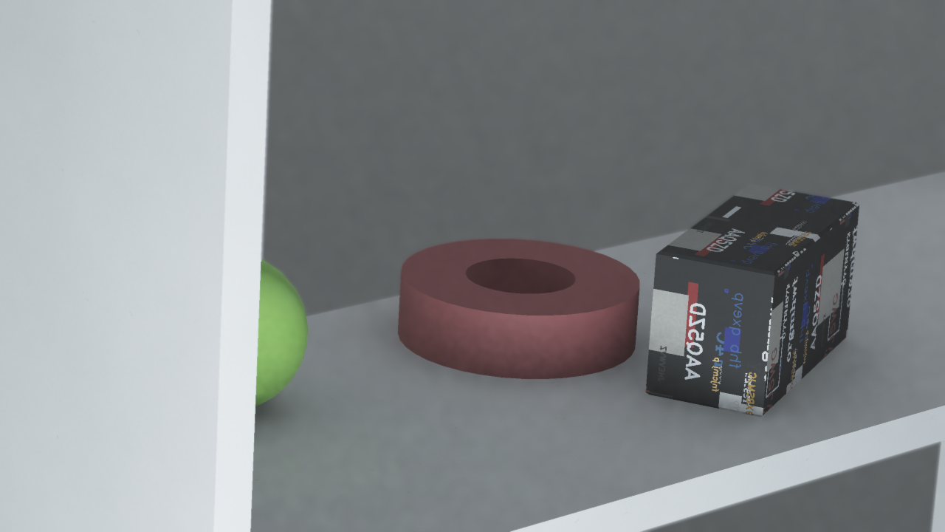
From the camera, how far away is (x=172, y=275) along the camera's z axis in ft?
2.661

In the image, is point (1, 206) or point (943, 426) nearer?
point (1, 206)

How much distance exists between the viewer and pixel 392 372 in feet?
3.247

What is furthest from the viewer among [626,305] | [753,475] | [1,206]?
[626,305]

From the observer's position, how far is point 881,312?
106.3cm

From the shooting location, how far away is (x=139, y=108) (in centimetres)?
81.0

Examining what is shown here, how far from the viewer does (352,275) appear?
12.790 ft

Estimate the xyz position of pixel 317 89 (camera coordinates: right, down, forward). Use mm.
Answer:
(-170, -194, 3859)

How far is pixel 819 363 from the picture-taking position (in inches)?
40.03

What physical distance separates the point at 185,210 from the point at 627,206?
2.914 meters

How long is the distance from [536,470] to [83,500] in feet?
0.431

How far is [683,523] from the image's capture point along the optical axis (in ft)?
12.374

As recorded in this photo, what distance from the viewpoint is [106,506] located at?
84.8 cm

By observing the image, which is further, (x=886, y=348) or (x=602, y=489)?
(x=886, y=348)

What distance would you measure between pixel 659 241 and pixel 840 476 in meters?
2.578

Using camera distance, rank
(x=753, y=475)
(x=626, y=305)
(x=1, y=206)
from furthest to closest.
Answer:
(x=626, y=305)
(x=753, y=475)
(x=1, y=206)

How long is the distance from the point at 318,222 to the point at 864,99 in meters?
0.681

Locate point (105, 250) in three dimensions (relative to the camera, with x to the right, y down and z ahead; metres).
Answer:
(-0.087, -0.004, 0.830)

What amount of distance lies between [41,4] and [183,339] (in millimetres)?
89

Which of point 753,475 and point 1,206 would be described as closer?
point 1,206

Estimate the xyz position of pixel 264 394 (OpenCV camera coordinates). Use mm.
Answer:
(-56, 34, 941)

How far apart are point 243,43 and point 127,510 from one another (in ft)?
0.419

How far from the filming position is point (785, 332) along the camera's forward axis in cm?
97.7
